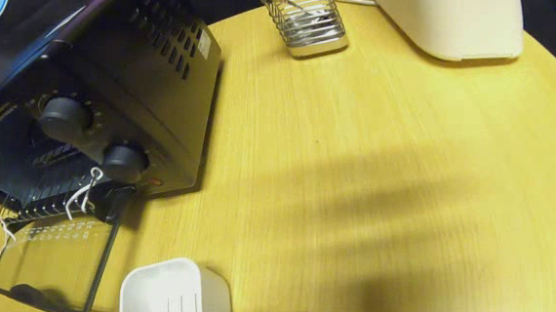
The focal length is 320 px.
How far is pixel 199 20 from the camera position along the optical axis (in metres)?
0.376

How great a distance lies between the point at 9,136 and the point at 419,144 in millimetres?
534

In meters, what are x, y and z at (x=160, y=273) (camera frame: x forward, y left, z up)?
(0.209, 0.085, -0.099)

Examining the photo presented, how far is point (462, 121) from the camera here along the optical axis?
0.235 meters

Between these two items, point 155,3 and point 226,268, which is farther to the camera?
point 155,3

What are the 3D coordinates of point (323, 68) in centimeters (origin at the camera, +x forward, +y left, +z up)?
(34.5, -5.4, 11.2)

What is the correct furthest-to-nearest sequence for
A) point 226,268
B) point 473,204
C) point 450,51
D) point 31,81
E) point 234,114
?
point 234,114, point 450,51, point 226,268, point 473,204, point 31,81

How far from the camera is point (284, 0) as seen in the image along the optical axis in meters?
0.310

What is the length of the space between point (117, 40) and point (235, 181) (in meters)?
0.173

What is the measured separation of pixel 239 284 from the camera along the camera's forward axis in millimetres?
214

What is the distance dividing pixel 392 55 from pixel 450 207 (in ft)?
0.668

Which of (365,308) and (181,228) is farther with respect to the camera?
(181,228)

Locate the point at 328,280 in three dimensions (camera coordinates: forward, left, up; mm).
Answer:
(195, -36, -91)

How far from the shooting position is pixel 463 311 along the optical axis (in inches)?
5.81

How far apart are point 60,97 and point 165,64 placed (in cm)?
11.5

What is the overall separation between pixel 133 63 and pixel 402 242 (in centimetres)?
24.8

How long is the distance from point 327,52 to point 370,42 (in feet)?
0.179

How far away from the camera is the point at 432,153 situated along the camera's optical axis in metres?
0.228

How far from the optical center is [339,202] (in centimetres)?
23.2

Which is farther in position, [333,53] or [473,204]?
[333,53]

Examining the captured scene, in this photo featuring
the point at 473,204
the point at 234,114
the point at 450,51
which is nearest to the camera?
the point at 473,204

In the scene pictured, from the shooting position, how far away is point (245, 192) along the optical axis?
10.71 inches

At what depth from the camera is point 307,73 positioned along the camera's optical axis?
0.348 metres
